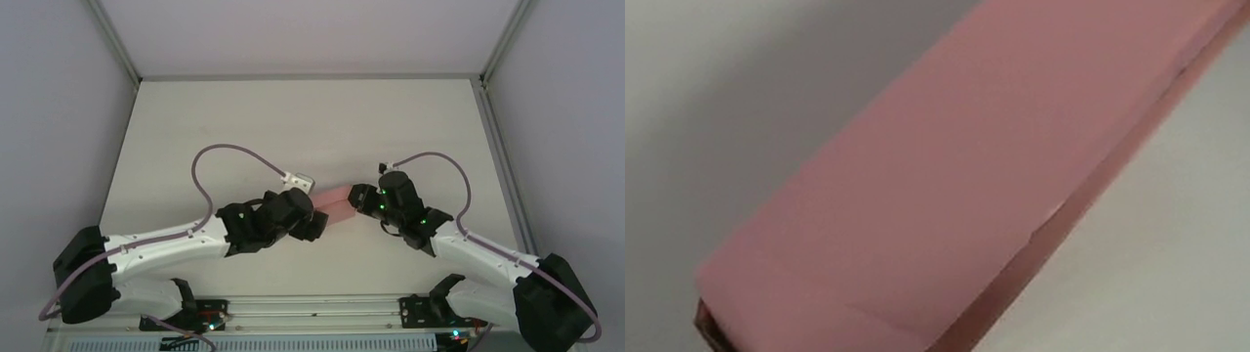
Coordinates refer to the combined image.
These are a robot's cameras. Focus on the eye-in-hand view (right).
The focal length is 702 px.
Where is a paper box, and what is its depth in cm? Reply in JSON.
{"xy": [1001, 168], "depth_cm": 14.9}
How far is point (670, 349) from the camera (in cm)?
21.5
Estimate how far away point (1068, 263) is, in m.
0.228
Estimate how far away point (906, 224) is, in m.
0.144
